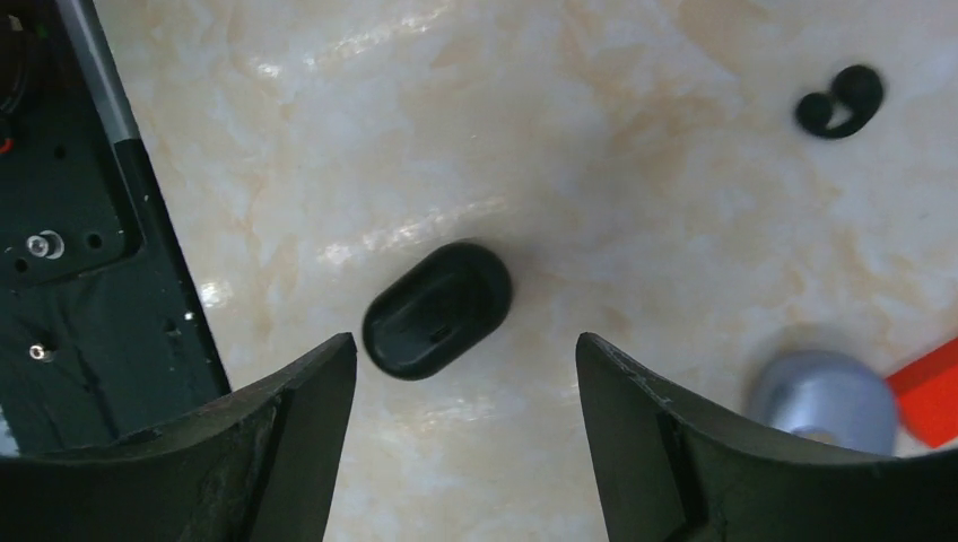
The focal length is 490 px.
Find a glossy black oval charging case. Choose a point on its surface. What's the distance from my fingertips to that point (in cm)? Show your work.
Where the fingertips would meet: pixel (466, 341), depth ≈ 14.9 cm
Glossy black oval charging case: pixel (441, 309), depth ≈ 18.8 cm
Ahead = object depth - fingertip depth = 18.8 - 14.9 = 3.9 cm
Right of the fingertips ≈ -1.1 cm
Down from the fingertips ≈ -0.7 cm
Straight-line distance = √(ahead² + right² + down²) = √(3.9² + (-1.1)² + (-0.7)²) = 4.1 cm
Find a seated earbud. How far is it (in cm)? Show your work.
Position in the image: (856, 87)
Edge pixels: (830, 88), (859, 129)
Apparent size = √((859 - 830)² + (129 - 88)²) = 50 px
True size ≈ 1.8 cm
Distance from the camera = focal length × true size / apparent size = 490 × 1.8 / 50 = 17.6 cm
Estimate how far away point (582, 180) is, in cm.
19.5
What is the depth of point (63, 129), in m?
0.21
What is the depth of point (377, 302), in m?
0.20
